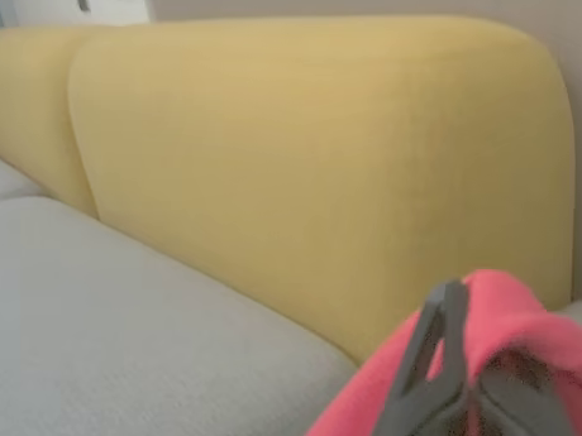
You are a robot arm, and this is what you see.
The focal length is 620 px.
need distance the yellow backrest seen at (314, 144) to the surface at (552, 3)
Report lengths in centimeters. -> 34
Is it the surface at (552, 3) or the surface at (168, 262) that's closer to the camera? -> surface at (552, 3)
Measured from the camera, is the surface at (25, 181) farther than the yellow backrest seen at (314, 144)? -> yes
